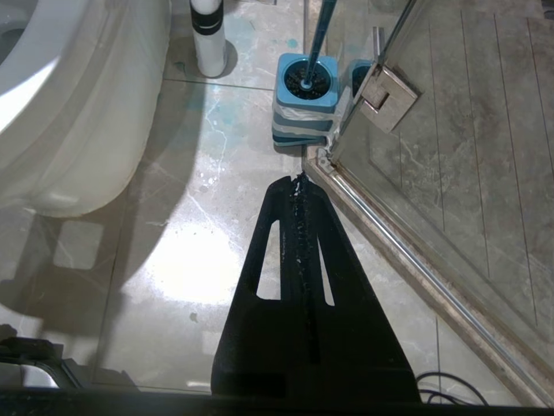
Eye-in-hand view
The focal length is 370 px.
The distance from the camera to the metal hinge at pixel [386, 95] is 46.4 cm.
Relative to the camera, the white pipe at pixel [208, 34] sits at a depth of 67.1 cm.
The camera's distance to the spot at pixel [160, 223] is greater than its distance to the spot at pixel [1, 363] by 32.5 cm.
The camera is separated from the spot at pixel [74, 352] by 60.1 cm.
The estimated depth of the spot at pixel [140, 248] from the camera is 67.1 cm.
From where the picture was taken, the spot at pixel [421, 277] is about 67.6 cm away.
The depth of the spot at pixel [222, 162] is 74.6 cm.
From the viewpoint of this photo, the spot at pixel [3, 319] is 60.3 cm away.
